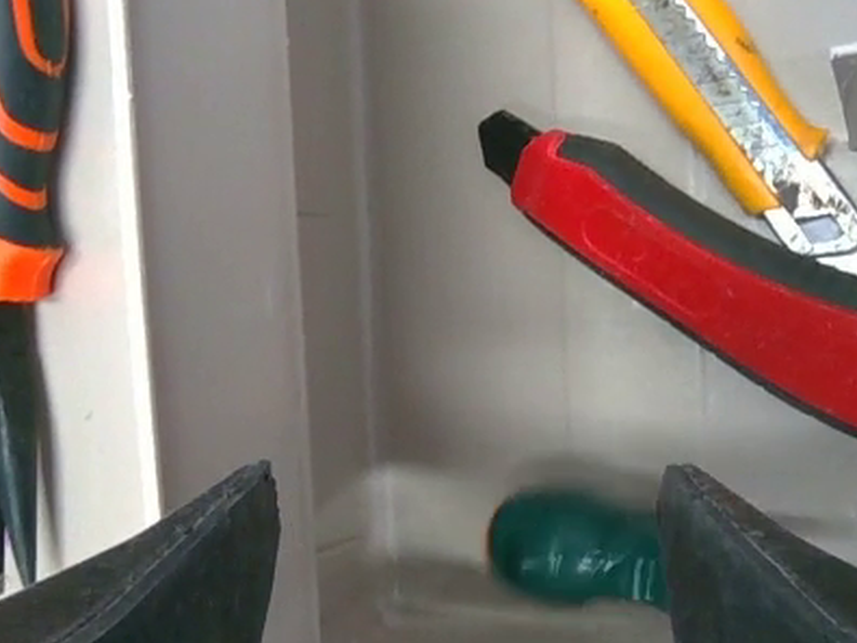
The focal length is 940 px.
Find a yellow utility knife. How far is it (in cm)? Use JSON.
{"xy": [676, 33], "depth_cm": 25.5}
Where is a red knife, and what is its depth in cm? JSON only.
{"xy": [842, 340], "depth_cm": 23.4}
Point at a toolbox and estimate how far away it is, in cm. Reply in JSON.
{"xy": [319, 92], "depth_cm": 30.4}
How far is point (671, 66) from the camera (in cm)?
25.7
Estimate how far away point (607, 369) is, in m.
0.29
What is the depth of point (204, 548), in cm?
10.8
